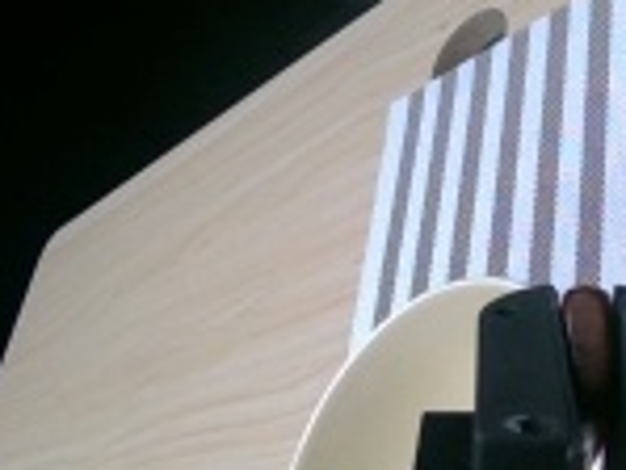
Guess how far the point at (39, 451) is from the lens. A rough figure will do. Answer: 67 centimetres
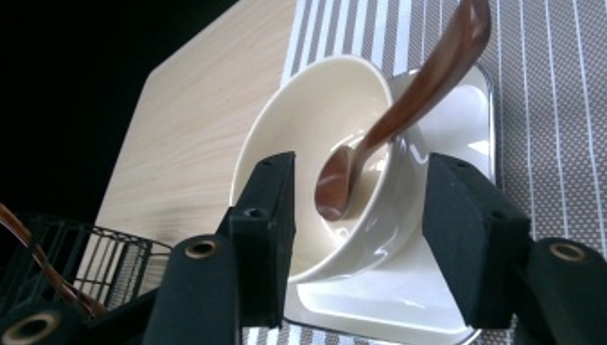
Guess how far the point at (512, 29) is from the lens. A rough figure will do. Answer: 21 centimetres
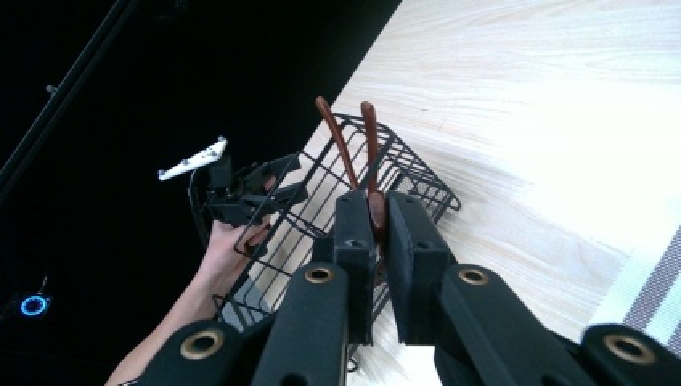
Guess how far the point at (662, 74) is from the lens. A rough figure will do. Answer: 28 centimetres
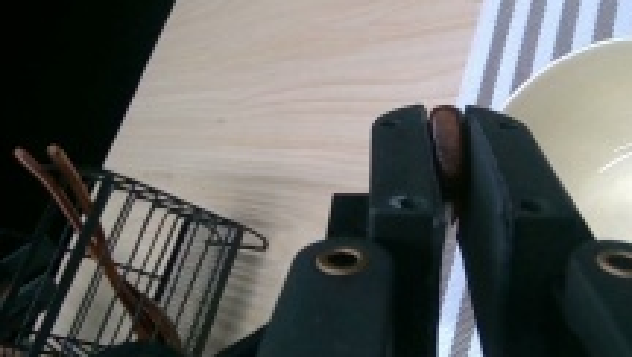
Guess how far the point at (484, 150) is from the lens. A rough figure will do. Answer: 9 centimetres
